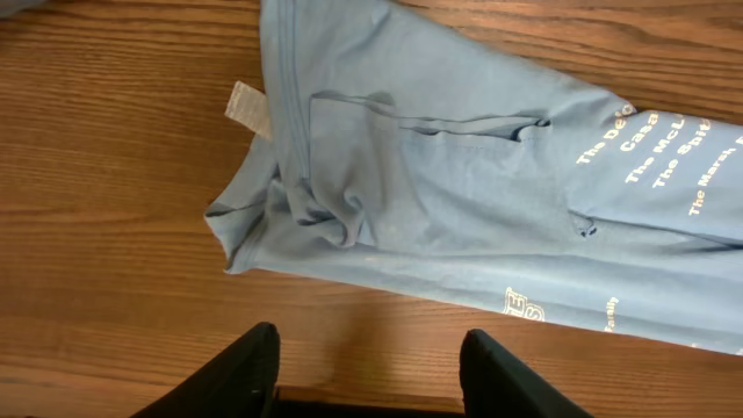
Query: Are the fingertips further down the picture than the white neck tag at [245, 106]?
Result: yes
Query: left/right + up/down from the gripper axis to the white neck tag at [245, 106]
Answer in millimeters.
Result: 88 mm left; 22 mm up
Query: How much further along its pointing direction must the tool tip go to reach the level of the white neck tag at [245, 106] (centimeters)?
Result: 19.3 cm
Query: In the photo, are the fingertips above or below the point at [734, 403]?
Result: above
